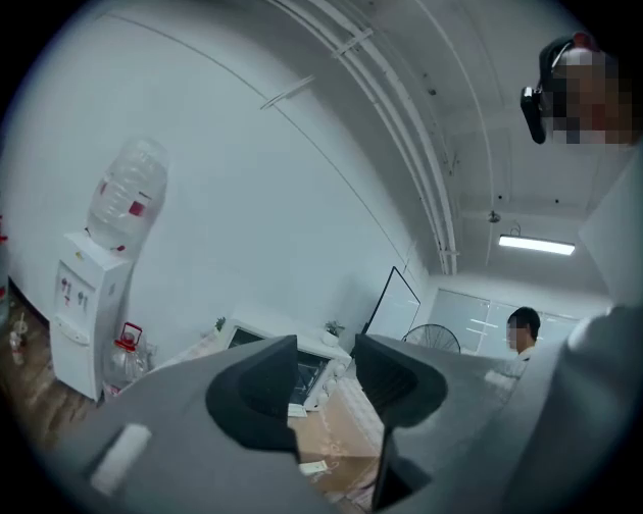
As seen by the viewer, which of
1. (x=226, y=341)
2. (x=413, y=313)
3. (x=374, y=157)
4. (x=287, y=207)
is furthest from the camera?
(x=413, y=313)

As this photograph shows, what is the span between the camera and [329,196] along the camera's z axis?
116.5 centimetres

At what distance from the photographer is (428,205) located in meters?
1.595

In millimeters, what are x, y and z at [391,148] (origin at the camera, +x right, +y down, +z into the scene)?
(923, -1453, 1696)

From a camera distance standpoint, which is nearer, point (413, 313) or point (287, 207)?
point (287, 207)

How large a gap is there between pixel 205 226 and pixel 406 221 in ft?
7.492

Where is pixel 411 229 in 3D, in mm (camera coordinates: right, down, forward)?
(1382, -420, 2139)

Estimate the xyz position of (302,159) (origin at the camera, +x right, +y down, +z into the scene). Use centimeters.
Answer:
(-13.6, -70.1, 99.5)

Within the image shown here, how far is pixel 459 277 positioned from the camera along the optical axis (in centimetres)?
238.8

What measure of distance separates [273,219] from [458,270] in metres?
3.444

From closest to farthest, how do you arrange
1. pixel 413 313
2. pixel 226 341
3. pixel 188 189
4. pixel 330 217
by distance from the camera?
pixel 226 341
pixel 188 189
pixel 330 217
pixel 413 313

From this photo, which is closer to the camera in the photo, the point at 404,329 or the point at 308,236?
the point at 308,236

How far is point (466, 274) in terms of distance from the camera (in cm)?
231.1

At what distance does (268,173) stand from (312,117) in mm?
667

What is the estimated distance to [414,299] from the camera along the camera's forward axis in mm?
1754

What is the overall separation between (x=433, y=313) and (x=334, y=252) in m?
2.610

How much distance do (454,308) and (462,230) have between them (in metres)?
1.467

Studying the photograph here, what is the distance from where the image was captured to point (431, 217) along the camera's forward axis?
172.2 cm

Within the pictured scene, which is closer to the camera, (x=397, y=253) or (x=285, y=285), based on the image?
(x=285, y=285)

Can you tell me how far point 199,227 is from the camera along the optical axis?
2.243 ft

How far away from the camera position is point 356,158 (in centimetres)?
131.7

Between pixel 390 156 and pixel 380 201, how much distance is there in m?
0.732

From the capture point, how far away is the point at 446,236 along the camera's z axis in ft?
6.292
